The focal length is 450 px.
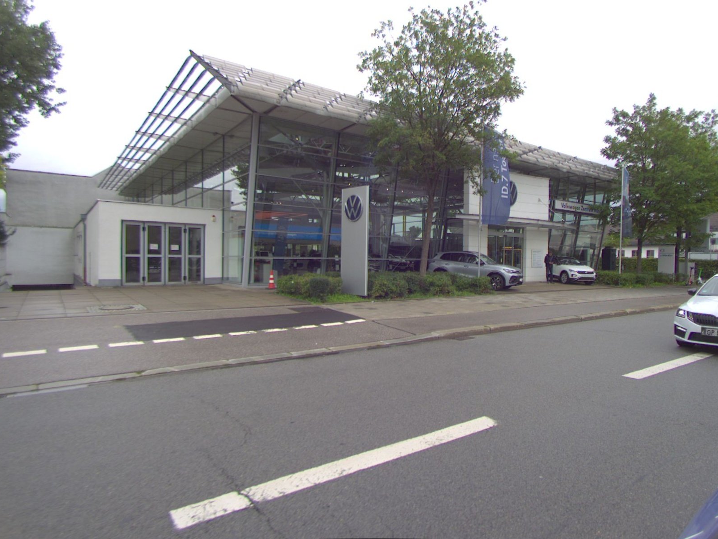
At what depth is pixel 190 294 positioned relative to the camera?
50.6 ft

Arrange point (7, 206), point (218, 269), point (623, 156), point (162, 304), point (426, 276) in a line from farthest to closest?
point (7, 206) → point (623, 156) → point (218, 269) → point (426, 276) → point (162, 304)

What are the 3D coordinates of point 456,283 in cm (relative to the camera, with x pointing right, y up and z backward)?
(422, -59, -1915)

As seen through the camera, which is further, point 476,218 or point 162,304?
point 476,218

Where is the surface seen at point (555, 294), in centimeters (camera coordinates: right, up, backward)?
(824, -103, -1836)

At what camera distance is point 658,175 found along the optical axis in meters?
26.4

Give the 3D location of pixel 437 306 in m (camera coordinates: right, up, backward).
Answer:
(2.44, -1.10, -13.78)

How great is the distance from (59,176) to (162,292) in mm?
31954

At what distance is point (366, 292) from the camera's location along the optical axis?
50.0 ft

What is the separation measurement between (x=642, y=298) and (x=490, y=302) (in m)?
8.29

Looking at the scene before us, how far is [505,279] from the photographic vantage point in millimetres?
19633

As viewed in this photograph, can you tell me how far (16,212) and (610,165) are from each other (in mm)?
45779

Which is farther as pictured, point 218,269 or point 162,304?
point 218,269

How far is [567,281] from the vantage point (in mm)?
25259

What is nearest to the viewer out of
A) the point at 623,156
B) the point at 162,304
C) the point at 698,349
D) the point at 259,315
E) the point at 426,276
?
the point at 698,349

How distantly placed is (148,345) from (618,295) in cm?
1880

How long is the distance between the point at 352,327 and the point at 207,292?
797cm

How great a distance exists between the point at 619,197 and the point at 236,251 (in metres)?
24.2

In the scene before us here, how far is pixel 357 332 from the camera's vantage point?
956 cm

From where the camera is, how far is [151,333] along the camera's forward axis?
884 centimetres

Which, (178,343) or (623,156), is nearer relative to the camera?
(178,343)

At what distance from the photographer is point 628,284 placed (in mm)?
25118

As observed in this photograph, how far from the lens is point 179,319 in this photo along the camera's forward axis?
33.7 feet
